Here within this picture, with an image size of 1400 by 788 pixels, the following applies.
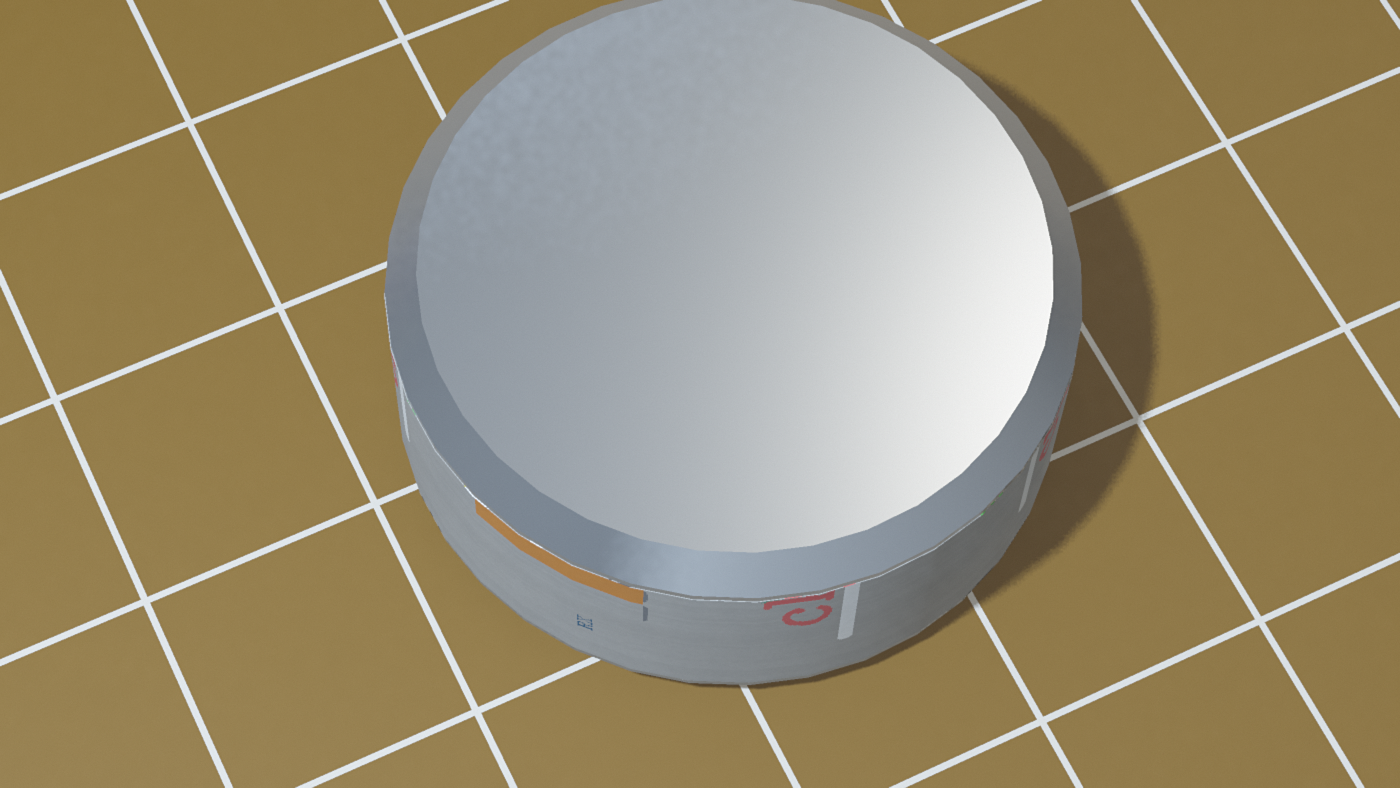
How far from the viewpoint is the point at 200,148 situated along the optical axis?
1.483ft

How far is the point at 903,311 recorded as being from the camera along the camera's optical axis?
0.40m

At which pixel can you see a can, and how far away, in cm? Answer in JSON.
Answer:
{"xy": [731, 333], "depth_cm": 40.1}

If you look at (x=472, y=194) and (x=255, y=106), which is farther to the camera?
(x=255, y=106)

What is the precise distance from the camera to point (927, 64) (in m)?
0.42

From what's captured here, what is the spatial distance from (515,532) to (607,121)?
0.179 feet

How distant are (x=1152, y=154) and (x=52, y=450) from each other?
0.15 metres

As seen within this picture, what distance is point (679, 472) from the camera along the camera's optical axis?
0.39 m

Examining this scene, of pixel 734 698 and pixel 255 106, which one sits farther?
pixel 255 106

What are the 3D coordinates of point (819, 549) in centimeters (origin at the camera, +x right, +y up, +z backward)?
(1.4, -1.8, -38.9)

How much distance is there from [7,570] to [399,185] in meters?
0.07

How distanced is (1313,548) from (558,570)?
10.0cm

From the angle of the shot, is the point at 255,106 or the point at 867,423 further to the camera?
the point at 255,106

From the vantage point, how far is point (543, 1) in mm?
464

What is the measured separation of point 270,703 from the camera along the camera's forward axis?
416 millimetres

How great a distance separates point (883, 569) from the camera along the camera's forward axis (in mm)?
392

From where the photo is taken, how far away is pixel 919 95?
0.42m

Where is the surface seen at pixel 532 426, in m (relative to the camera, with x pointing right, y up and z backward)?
(-0.020, -0.004, -0.395)
